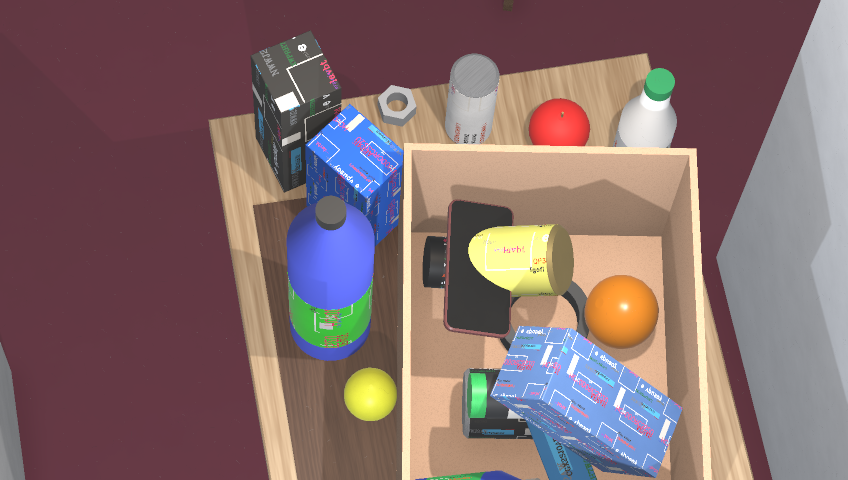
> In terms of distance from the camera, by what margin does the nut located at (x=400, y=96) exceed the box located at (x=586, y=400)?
It's 0.38 m deeper.
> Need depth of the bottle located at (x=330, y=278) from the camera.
About 2.33 m from the camera.
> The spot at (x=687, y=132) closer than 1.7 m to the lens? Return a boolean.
False
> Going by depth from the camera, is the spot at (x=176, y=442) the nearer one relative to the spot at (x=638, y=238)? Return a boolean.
False
